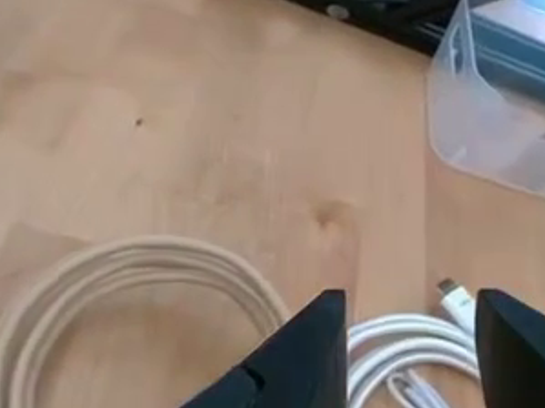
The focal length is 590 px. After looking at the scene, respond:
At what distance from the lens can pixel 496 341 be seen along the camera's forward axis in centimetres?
8.9

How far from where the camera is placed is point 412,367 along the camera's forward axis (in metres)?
0.328

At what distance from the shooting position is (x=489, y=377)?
0.094 m

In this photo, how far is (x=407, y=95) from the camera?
18.94 inches

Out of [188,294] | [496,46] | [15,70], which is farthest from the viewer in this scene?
[496,46]

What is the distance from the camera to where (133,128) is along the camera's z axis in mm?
379

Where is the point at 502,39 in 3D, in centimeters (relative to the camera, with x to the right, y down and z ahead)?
(20.9, -15.0, 51.4)

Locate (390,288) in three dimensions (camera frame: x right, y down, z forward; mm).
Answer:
(74, 53, 361)

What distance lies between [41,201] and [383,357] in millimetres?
201

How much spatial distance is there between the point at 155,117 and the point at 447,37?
0.245 m

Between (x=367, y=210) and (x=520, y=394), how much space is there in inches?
12.42

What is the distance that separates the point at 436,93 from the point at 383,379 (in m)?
0.248

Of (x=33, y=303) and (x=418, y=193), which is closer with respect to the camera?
(x=33, y=303)

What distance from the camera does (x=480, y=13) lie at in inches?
19.82

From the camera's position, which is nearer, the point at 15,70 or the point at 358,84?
the point at 15,70

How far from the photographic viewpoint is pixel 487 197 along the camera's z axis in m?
0.437

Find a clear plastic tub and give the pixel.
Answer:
(542, 110)

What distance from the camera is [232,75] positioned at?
433mm
